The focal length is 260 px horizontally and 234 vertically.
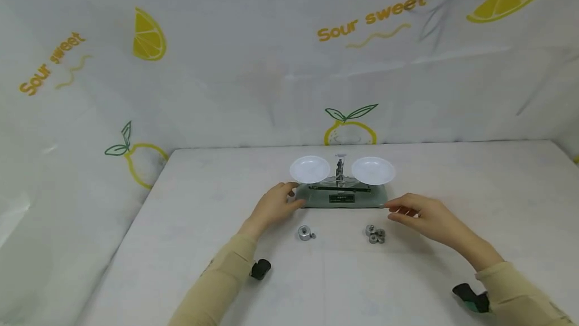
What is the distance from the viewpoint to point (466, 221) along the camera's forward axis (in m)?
0.543

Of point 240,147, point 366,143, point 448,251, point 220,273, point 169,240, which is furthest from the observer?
point 240,147

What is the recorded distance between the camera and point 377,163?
1.776 ft

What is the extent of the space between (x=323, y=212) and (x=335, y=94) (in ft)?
0.932

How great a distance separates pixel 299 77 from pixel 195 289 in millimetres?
447

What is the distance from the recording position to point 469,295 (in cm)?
41.5

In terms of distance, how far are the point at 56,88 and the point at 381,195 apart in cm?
68.6

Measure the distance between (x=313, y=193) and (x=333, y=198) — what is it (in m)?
0.045

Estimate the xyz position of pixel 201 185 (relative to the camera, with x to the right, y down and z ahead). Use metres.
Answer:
(-0.237, 0.068, 0.701)

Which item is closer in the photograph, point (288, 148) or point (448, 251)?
point (448, 251)

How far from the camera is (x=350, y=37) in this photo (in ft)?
1.442

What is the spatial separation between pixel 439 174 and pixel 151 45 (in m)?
0.665

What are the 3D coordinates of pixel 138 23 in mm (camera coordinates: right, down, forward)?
(-264, -271, 433)

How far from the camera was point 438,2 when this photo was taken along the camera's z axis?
0.406m

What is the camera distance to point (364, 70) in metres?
0.503

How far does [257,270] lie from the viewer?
464mm

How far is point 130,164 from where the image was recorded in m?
0.644

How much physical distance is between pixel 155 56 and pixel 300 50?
0.937 ft

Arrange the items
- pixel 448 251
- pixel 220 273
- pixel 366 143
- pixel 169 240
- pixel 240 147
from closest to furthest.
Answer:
pixel 220 273, pixel 448 251, pixel 169 240, pixel 366 143, pixel 240 147

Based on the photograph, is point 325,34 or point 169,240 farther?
point 169,240

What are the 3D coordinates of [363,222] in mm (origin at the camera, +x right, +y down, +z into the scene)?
(150, 134, 551)

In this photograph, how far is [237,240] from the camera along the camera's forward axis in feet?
1.426

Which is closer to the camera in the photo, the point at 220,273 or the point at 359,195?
the point at 220,273
